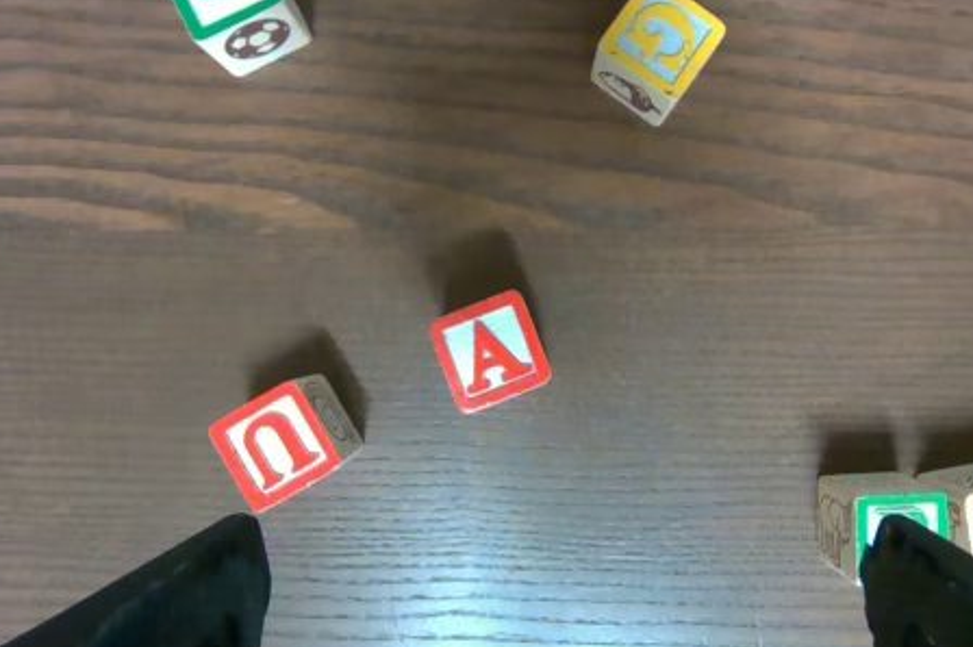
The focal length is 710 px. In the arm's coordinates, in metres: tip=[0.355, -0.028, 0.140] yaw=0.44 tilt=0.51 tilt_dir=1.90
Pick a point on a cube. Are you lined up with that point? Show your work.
Cube: pixel (494, 350)
Spot straight below the gripper: (530, 428)
Gap right in the picture ≈ -0.012 m
Gap up in the picture ≈ 0.027 m
Picture right, in the arm's axes = (cos(yaw), sin(yaw)) = (cos(0.44), sin(0.44)) = (0.905, 0.426)
Picture up, in the arm's axes = (-sin(yaw), cos(yaw)) = (-0.426, 0.905)
Move = gap right × picture right + gap up × picture up = -0.012 × (0.905, 0.426) + 0.027 × (-0.426, 0.905) = (-0.022, 0.019) m
Goal = tip + move = (0.355, -0.028) + (-0.022, 0.019) = (0.333, -0.009) m
Length of the move = √((-0.022)² + 0.019²) = 0.029 m
Lined up (within 0.02 m)? 0.029 ≥ 0.02, so no
